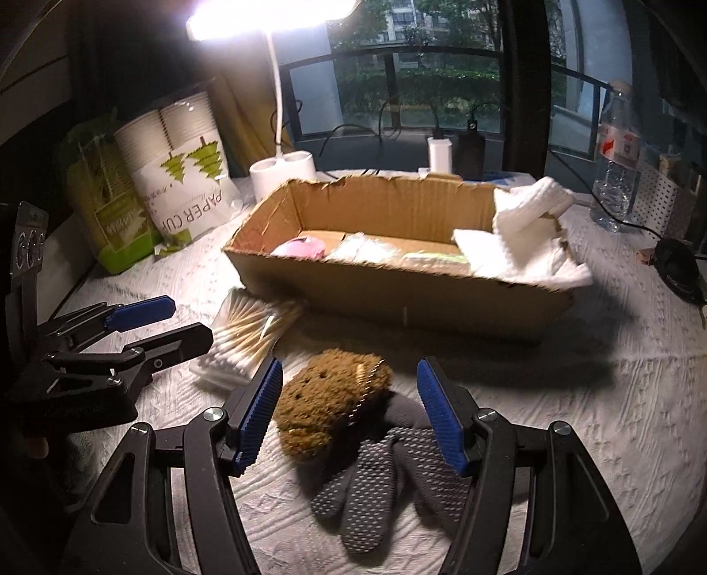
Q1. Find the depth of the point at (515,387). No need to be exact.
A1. about 0.15 meters

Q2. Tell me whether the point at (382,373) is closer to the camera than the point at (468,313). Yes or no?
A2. yes

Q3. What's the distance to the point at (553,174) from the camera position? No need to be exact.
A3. about 0.38 meters

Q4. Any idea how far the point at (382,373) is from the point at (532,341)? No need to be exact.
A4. about 0.12 meters

